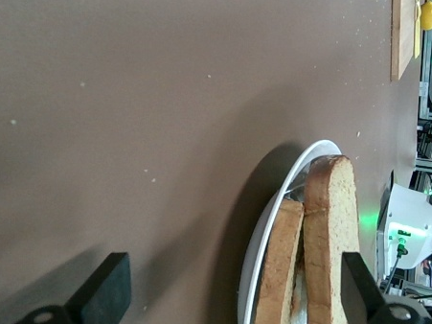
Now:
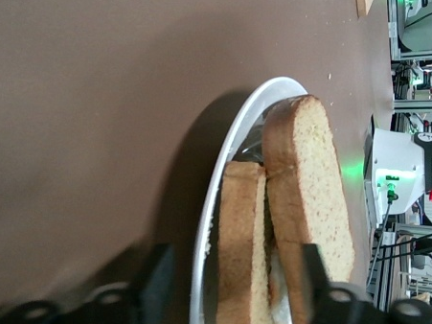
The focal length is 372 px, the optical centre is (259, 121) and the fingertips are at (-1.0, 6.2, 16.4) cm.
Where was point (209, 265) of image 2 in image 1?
[261, 270]
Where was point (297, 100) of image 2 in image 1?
[333, 159]
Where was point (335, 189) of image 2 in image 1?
[352, 232]
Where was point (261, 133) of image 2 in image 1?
[304, 179]
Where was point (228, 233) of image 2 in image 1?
[274, 249]
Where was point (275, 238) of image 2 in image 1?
[304, 260]
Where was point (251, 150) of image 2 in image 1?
[294, 191]
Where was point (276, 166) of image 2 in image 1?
[313, 207]
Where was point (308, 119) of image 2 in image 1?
[340, 174]
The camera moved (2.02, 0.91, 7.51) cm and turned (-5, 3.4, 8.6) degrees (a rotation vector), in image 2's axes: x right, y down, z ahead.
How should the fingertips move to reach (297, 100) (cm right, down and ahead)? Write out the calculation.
Match in image 1: (333, 159)
Lens distortion: small
Without the rotation = (333, 159) rotated by (5, -3.4, -8.6) degrees = (312, 117)
Shift in y = 117 − 100 = 17 px
Pixels from centre = 117 − 121 = -4 px
Depth = (focal length × move down − pixels from centre × move ahead) / shift = (372 × 0.91 − (-4) × 7.51) / 17 = (338.52 − (-30.04)) / 17 = 368.56 / 17 = 21.7 cm
Right of the camera = (x − centre x) × depth / focal length = (297 − 259) × 21.7 / 372 = 2.2 cm
Down from the camera = (y − centre y) × depth / focal length = (100 − 121) × 21.7 / 372 = -1.2 cm
From the fingertips = (right, down, depth) − fingertips = (2.2, -1.2, 21.7) − (-1.0, 6.2, 16.4) = (3.2, -7.4, 5.3) cm
Between the fingers? no
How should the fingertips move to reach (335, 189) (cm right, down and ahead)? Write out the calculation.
Match in image 1: (352, 232)
Lens distortion: small
Without the rotation = (352, 232) rotated by (5, -3.4, -8.6) degrees = (340, 183)
Shift in y = 183 − 189 = -6 px, too small to triangulate
Depth by eye ≈ 25.7 cm
Right of the camera = (x − centre x) × depth / focal length = (335 − 259) × 25.7 / 372 = 5.3 cm
Down from the camera = (y − centre y) × depth / focal length = (189 − 121) × 25.7 / 372 = 4.7 cm
From the fingertips = (right, down, depth) − fingertips = (5.3, 4.7, 25.7) − (-1.0, 6.2, 16.4) = (6.3, -1.5, 9.3) cm
Between the fingers? no
